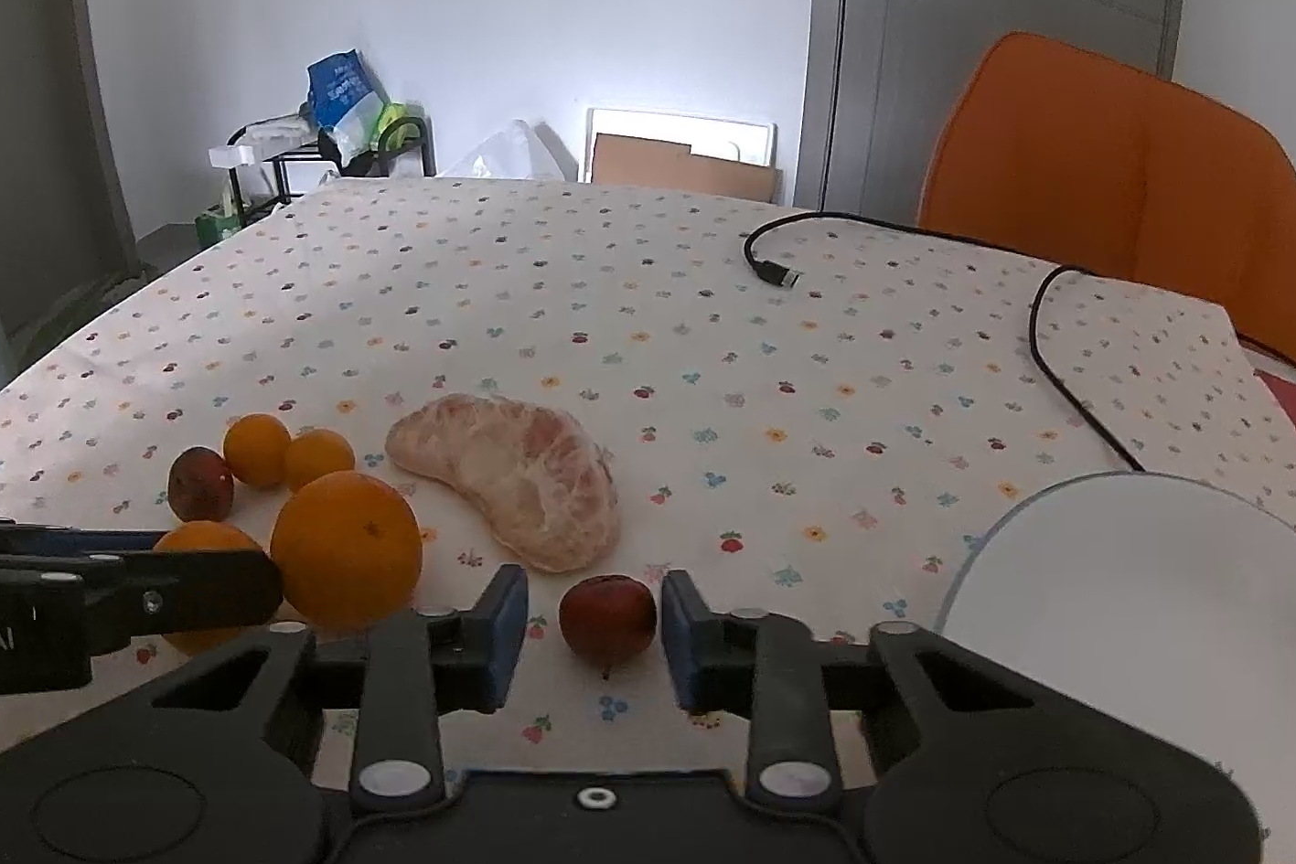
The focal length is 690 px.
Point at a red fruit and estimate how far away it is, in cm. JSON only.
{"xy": [610, 617], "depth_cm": 16.3}
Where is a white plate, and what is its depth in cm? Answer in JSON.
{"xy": [1149, 597], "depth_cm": 15.1}
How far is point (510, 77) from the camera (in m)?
1.625
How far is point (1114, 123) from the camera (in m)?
0.463
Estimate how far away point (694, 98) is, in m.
1.514
